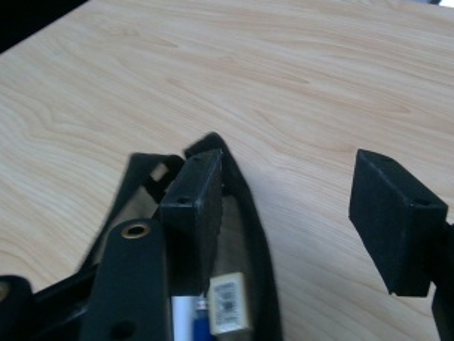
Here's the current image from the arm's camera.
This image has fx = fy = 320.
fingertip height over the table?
The drop is 11.8 cm.

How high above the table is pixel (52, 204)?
It's 0.0 cm up.

